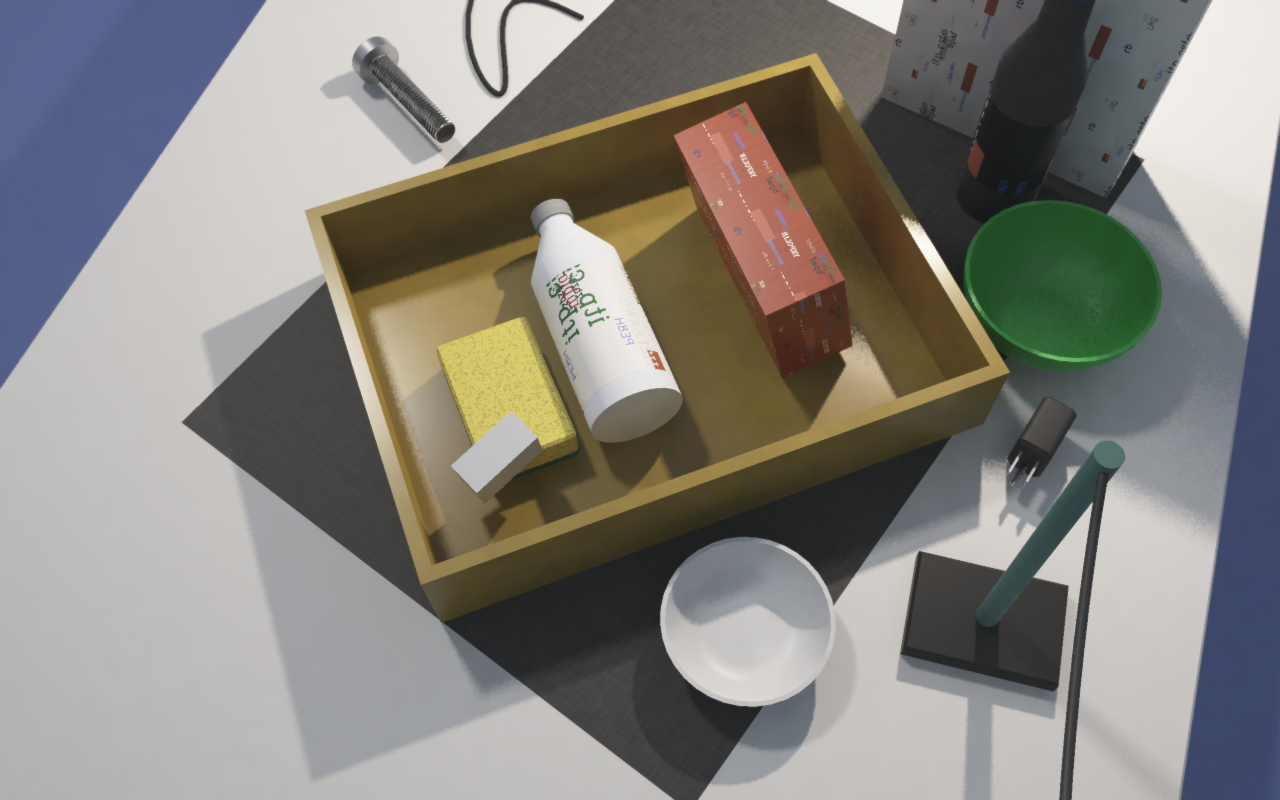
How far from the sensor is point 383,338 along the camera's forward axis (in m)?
0.90

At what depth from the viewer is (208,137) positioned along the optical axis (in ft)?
3.26

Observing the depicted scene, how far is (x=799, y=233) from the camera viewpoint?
0.80 m

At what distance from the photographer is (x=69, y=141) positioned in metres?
1.91

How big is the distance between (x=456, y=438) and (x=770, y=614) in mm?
251

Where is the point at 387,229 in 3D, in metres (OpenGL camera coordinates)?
(-0.187, 0.127, -0.899)

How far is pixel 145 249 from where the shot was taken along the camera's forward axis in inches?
37.06

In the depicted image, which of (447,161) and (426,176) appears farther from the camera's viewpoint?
(447,161)

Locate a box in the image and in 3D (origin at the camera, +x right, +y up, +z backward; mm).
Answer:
(766, 240), at (84, 106, -807)

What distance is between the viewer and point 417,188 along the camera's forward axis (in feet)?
2.86

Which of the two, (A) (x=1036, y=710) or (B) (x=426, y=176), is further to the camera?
(B) (x=426, y=176)

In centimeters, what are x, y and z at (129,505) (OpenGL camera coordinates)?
(-35.4, -7.3, -84.0)

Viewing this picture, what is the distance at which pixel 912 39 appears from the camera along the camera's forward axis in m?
0.93

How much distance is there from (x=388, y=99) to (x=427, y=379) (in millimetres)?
274

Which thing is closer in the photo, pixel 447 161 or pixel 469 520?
pixel 469 520

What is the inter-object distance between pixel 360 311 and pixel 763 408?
0.31 meters

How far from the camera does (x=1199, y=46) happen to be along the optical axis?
1019 mm

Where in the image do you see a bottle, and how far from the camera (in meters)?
[600, 330], 0.818 meters

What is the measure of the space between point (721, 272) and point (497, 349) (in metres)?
0.18
